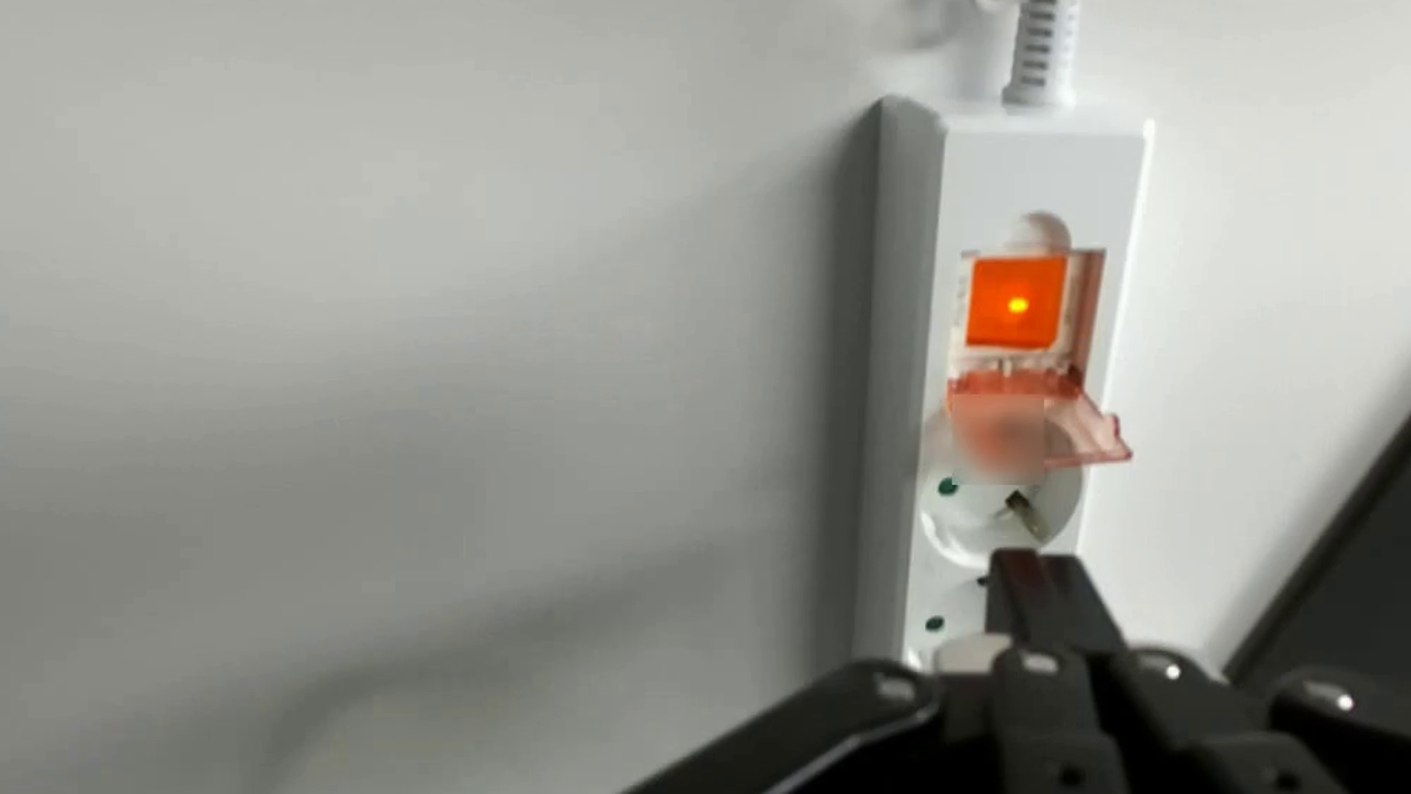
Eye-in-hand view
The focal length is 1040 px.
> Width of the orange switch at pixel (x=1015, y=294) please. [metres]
approx. 0.021 m
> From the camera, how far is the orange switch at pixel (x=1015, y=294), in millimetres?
approx. 235 mm
